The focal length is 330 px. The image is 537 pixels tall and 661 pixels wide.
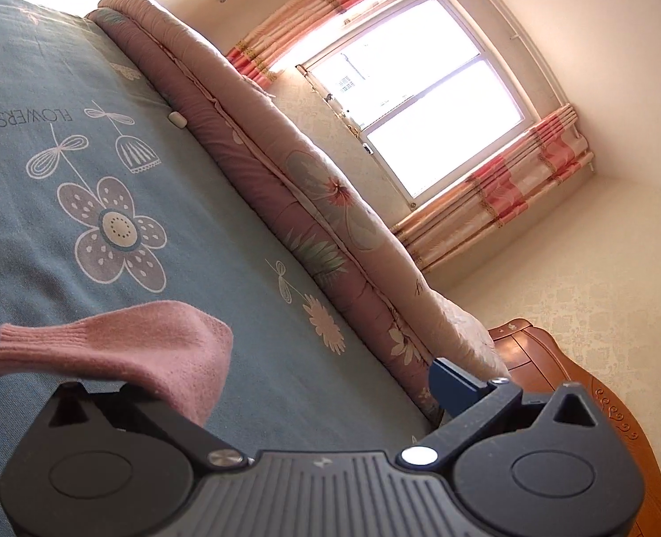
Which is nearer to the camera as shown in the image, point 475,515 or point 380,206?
point 475,515

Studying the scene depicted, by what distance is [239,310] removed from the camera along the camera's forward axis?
0.46m

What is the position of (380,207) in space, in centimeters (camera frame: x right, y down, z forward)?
(36.7, -44.7, 238.6)

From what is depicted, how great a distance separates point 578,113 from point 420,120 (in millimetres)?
1412

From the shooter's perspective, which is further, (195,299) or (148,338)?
(195,299)

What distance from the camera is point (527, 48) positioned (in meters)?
1.85

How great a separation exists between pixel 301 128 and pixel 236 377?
215.8 cm

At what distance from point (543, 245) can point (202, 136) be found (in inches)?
93.46

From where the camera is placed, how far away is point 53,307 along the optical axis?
0.657 ft

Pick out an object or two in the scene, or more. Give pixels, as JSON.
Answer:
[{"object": "curtained window", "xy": [419, 99]}]

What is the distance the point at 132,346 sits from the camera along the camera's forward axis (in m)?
0.10

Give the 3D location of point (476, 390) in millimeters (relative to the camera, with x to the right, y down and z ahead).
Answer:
(50, 41, 99)

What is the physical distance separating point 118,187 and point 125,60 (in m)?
0.57

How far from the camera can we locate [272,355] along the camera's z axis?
0.45m

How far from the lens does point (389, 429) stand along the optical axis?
637 mm

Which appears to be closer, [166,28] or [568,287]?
[166,28]

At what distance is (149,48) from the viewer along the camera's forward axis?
2.130 ft

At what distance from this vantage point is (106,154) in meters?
0.37
